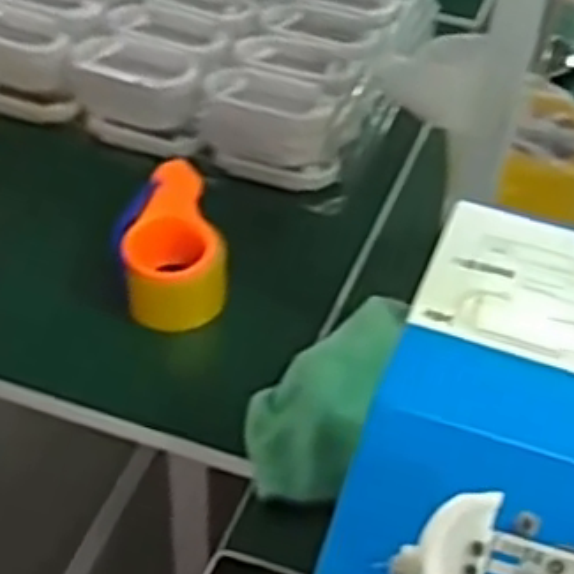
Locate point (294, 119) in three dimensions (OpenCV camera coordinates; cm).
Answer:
(0.8, -17.3, 106.6)

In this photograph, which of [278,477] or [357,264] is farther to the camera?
[357,264]

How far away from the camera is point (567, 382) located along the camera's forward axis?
0.541m

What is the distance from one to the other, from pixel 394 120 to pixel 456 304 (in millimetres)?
666

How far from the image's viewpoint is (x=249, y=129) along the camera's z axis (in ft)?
3.566

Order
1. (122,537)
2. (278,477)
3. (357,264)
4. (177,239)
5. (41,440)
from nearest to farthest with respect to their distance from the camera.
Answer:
(278,477)
(177,239)
(357,264)
(122,537)
(41,440)

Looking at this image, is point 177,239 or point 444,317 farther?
point 177,239

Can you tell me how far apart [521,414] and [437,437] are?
0.048 metres

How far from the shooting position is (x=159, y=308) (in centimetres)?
91.9

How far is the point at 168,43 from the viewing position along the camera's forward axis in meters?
1.130

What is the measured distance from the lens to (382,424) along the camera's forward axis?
1.698ft

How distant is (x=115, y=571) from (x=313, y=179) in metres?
0.625

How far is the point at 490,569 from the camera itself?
43.1cm

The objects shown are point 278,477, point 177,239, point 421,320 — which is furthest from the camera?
point 177,239

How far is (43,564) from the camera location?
71.86 inches

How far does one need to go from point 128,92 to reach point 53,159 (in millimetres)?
111

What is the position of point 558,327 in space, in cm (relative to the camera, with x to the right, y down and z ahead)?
(15.0, 2.2, 55.4)

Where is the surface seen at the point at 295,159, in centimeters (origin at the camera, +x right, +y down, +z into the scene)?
(1.0, -13.3, 108.1)

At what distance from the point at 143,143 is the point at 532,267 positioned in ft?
2.093

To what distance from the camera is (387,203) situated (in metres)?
1.097

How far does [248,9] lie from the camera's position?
1.211 meters

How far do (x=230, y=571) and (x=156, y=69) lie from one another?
0.578 metres
